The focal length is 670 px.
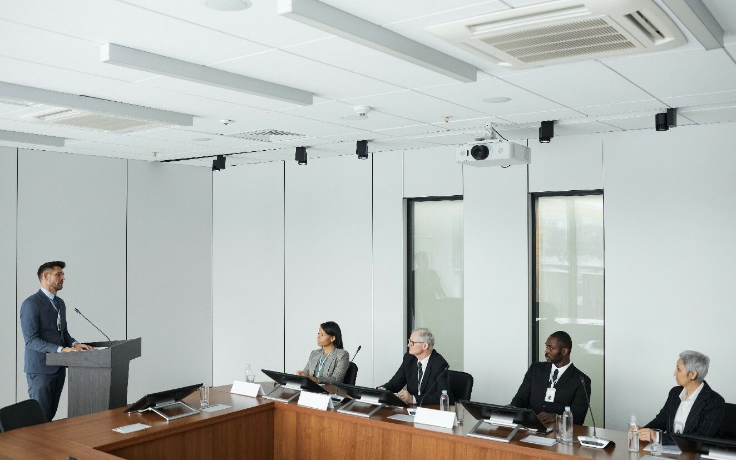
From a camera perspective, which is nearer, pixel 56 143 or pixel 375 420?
pixel 375 420

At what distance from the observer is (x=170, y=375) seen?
8781mm

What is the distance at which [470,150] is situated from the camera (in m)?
5.68

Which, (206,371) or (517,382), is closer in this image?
(517,382)

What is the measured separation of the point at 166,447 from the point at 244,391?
110cm

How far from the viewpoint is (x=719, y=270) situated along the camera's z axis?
5.56 m

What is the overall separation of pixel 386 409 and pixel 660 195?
306cm

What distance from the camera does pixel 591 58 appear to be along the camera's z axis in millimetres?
3539

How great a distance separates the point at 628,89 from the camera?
4430mm

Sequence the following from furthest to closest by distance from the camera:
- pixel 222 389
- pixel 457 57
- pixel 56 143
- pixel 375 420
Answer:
pixel 56 143 > pixel 222 389 > pixel 375 420 > pixel 457 57

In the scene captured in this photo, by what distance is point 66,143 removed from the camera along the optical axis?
698 centimetres

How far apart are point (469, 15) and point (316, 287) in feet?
18.0

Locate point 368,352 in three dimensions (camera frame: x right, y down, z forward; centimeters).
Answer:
(1, 140, 764)

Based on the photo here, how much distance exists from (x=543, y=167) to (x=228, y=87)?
138 inches

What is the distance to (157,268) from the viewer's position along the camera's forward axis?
342 inches

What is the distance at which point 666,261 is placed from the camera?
19.0ft

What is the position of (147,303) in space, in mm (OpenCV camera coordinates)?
(-2826, 947, 8555)

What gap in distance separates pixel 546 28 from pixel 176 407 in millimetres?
3613

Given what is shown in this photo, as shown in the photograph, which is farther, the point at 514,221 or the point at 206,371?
the point at 206,371

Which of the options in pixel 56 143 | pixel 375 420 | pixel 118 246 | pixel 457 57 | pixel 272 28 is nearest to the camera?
pixel 272 28

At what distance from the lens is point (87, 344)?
567cm

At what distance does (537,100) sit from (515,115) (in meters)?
0.58

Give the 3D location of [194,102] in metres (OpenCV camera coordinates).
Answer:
(-1.26, -0.93, 4.88)
